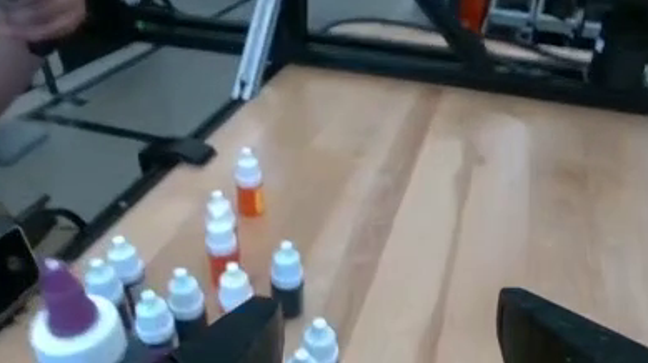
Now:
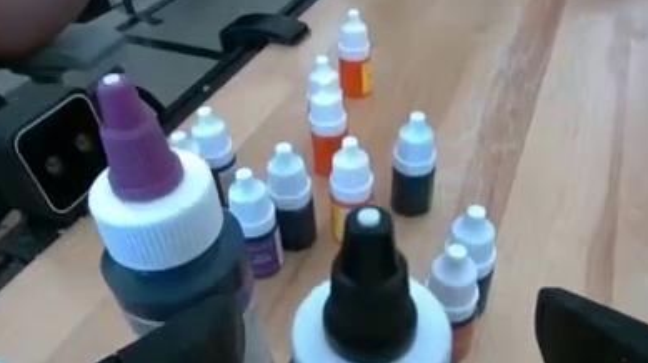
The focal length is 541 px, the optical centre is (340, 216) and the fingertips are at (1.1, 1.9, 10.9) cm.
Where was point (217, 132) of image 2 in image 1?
[129, 256]
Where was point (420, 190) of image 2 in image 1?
[293, 299]
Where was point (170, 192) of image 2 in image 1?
[90, 329]
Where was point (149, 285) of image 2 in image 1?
out of view
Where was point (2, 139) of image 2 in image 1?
out of view
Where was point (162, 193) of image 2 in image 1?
[84, 330]
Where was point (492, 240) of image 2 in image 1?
[333, 342]
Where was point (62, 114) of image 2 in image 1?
out of view
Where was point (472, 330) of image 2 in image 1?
out of view
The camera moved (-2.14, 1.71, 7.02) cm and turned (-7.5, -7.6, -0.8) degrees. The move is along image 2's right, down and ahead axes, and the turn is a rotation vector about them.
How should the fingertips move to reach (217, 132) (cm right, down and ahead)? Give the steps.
In image 1: (129, 256)
Lens distortion: small
Without the rotation = (129, 256) rotated by (7.5, 7.6, 0.8) degrees = (208, 182)
Parallax in y = 182 − 132 = 50 px
Pixels from centre = 182 − 216 = -34 px
Depth = (focal length × move down − pixels from centre × move ahead) ÷ parallax = (541 × 1.71 − (-34) × 7.02) ÷ 50 = (925.11 − (-238.68)) ÷ 50 = 1163.79 ÷ 50 = 23.3 cm
Right of the camera = (x − centre x) × depth ÷ focal length = (217 − 340) × 23.3 ÷ 541 = -5.3 cm
Down from the camera = (y − centre y) × depth ÷ focal length = (132 − 216) × 23.3 ÷ 541 = -3.6 cm
From the fingertips = (right, down, depth) − fingertips = (-5.3, -3.6, 23.3) − (1.1, 1.9, 10.9) = (-6.4, -5.5, 12.4) cm
Would closing now pinch that exact spot? no
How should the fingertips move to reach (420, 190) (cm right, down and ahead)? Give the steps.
In image 1: (293, 299)
Lens distortion: small
Without the rotation = (293, 299) rotated by (7.5, 7.6, 0.8) degrees = (364, 227)
Parallax in x = 364 − 420 = -56 px
Pixels from centre = 364 − 340 = 24 px
Depth = (focal length × move right − pixels from centre × move ahead) ÷ parallax = (541 × (-2.14) − 24 × 7.02) ÷ (-56) = (-1157.74 − 168.48) ÷ (-56) = -1326.22 ÷ (-56) = 23.7 cm
Right of the camera = (x − centre x) × depth ÷ focal length = (420 − 340) × 23.7 ÷ 541 = 3.5 cm
Down from the camera = (y − centre y) × depth ÷ focal length = (190 − 216) × 23.7 ÷ 541 = -1.1 cm
From the fingertips = (right, down, depth) − fingertips = (3.5, -1.1, 23.7) − (1.1, 1.9, 10.9) = (2.4, -3.0, 12.8) cm
Would closing now pinch that exact spot? no
